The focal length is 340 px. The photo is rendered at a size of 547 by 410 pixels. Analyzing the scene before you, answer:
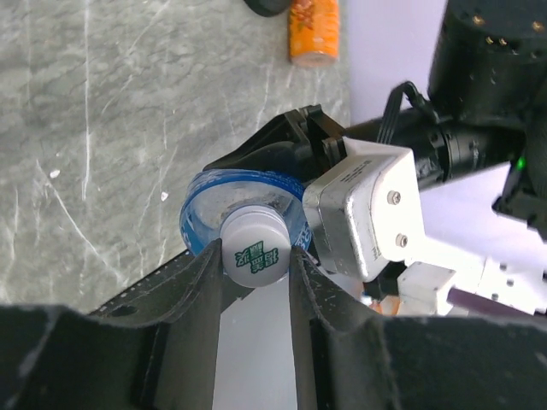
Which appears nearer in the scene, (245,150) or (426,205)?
(245,150)

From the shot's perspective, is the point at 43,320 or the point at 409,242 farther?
the point at 409,242

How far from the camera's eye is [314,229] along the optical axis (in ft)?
0.449

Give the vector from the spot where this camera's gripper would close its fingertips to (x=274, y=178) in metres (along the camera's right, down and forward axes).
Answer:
(0.007, -0.034, 0.038)

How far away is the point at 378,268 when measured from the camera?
0.132m

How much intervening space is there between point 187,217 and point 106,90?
17.1 cm

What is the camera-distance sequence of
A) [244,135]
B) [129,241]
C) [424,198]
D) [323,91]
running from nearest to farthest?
1. [129,241]
2. [244,135]
3. [323,91]
4. [424,198]

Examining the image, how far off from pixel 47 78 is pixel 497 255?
744mm

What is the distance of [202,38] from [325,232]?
11.98 inches

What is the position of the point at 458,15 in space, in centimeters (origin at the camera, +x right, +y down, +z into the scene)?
(8.2, -8.4, 14.6)

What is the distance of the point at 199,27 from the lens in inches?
13.61

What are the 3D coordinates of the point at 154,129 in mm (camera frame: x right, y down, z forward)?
(-117, -77, 329)

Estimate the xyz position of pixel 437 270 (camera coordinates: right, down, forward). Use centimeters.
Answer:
(6.7, 2.6, 13.6)

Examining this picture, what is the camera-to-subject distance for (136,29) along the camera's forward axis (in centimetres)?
29.6

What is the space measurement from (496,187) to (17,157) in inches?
26.23

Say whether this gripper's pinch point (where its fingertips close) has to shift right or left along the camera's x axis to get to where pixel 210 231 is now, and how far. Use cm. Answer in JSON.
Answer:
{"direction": "left", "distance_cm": 2.9}

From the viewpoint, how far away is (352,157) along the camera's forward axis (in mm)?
151

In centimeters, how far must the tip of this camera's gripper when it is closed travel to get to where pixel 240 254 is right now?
2.9

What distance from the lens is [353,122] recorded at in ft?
2.262

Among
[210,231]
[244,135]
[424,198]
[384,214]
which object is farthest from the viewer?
[424,198]

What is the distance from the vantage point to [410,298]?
13.4 centimetres

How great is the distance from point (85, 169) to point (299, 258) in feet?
0.790

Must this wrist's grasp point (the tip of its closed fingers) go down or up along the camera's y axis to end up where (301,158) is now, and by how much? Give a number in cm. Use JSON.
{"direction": "up", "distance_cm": 4.3}

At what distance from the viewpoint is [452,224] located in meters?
0.660

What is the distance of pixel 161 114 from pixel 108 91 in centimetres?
5.6

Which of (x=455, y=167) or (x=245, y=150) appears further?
(x=245, y=150)

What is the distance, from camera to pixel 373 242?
0.419 feet
